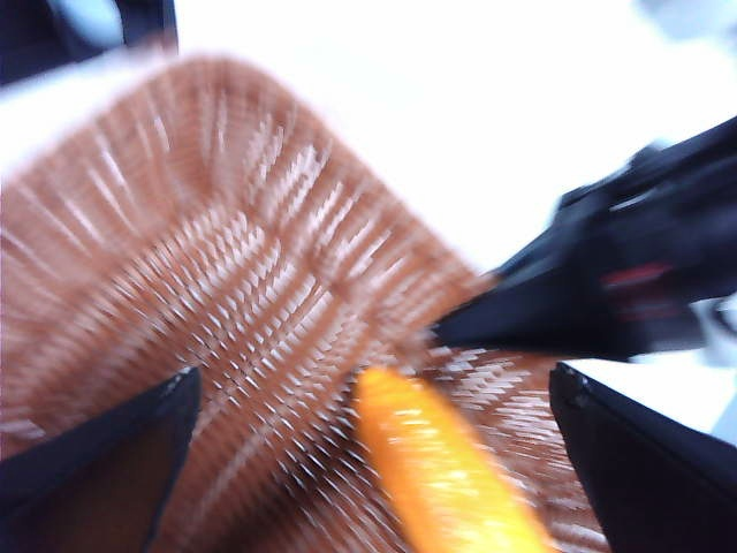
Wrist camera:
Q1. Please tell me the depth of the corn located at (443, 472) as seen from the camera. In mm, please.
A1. 223 millimeters

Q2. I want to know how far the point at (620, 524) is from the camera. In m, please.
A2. 0.083 meters

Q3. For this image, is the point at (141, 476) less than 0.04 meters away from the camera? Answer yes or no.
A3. no

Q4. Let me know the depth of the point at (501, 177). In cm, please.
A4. 50.7 centimeters

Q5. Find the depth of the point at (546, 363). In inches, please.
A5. 9.7 inches

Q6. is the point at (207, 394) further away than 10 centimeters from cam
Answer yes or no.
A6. yes

